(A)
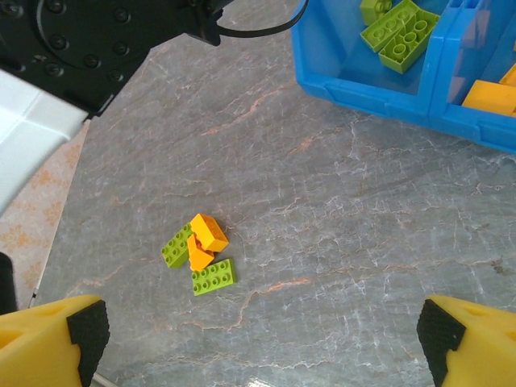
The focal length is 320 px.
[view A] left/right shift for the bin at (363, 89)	Right 0.103 meters
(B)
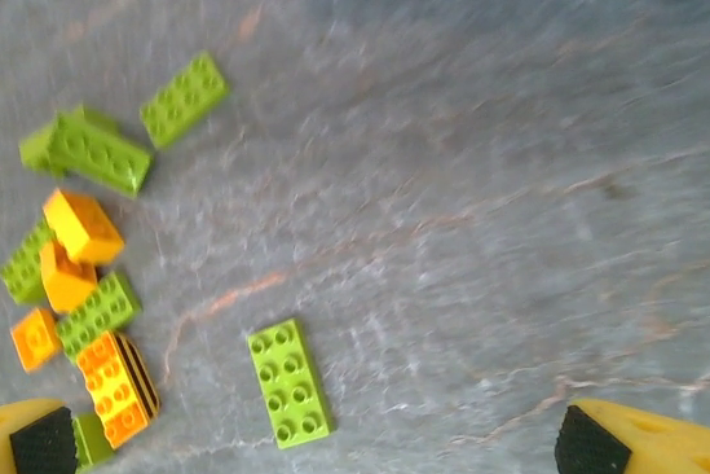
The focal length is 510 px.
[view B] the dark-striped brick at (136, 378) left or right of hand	Left
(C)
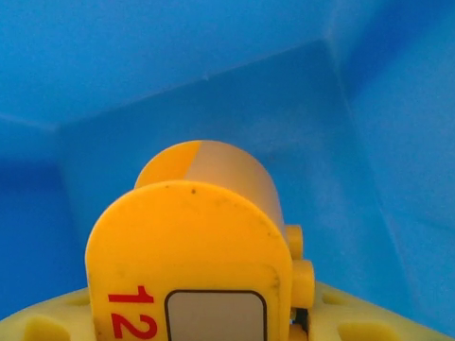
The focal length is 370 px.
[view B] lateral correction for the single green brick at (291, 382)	Left 0.012 meters
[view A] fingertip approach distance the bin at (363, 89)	0.264 meters
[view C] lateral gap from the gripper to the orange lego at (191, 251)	Left 0.003 meters
